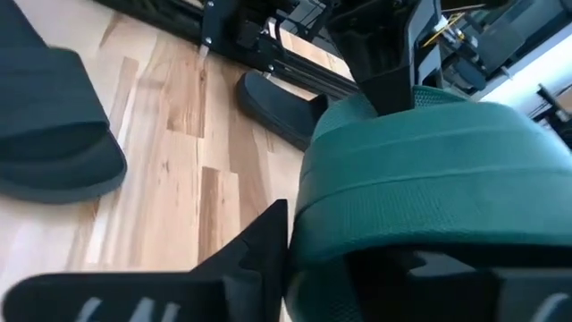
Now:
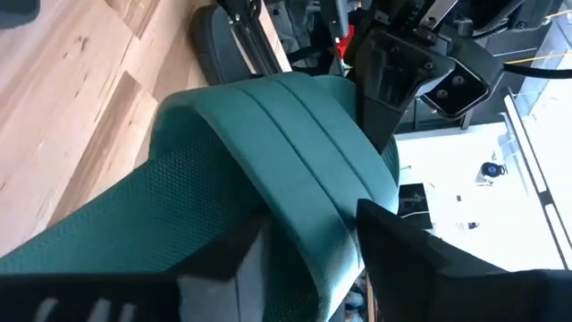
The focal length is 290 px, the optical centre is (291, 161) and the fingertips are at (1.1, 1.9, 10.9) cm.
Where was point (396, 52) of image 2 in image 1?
[357, 22]
